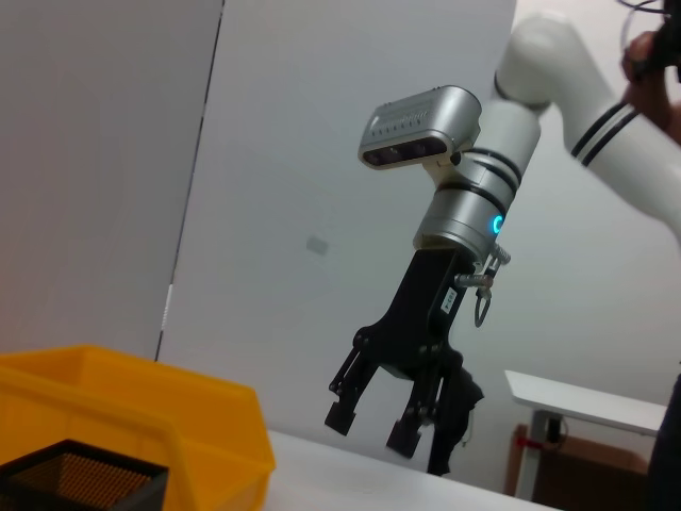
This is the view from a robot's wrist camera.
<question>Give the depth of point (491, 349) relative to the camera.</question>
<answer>2.51 meters</answer>
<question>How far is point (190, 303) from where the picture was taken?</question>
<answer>0.89 meters</answer>
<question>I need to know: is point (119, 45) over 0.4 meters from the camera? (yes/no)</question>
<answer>yes</answer>
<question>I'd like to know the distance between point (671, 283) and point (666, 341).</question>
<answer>0.21 meters</answer>
